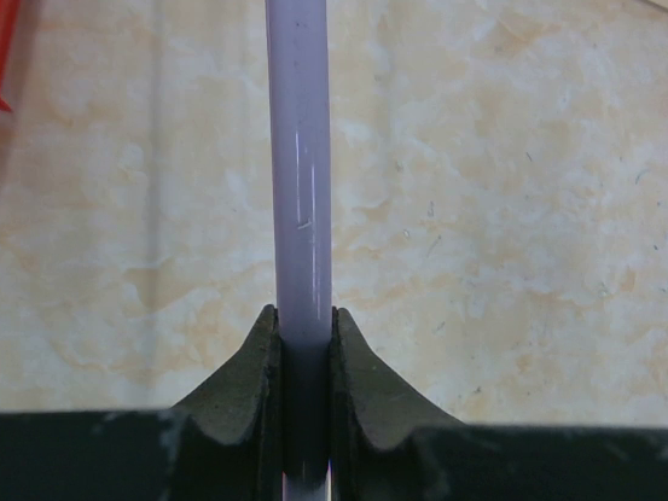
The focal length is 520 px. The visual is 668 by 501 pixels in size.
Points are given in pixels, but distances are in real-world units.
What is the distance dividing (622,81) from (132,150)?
1.235 feet

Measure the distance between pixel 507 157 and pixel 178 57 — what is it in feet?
0.790

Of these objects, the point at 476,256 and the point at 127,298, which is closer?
the point at 127,298

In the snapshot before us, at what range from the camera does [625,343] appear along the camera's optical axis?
410 mm

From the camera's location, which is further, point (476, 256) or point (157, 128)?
point (476, 256)

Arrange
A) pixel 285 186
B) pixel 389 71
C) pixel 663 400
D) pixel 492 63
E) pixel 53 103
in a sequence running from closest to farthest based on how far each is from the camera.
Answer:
pixel 285 186 → pixel 53 103 → pixel 389 71 → pixel 492 63 → pixel 663 400

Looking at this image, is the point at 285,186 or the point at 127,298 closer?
the point at 285,186

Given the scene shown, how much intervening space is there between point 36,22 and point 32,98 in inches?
1.83

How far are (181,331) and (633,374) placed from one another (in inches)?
13.45

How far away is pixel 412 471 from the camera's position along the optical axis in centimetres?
4.3

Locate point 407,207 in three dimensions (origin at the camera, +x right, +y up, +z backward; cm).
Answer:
(5.0, 3.0, -36.4)

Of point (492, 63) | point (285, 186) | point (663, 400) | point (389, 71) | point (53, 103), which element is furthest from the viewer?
point (663, 400)

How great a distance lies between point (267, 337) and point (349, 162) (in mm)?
252

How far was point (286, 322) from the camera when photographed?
0.109 metres

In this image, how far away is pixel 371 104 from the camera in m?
0.360

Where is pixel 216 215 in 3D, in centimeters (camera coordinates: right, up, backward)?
(-7.4, 2.2, -32.6)

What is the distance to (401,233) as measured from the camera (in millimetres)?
361

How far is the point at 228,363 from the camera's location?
100mm

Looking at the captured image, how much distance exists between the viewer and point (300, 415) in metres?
0.111

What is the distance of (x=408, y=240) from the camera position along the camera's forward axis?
0.363 meters

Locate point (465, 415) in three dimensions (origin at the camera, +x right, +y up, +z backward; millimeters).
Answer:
(92, -116, -368)

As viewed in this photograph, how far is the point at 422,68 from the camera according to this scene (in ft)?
1.224

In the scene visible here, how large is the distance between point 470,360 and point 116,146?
0.901ft
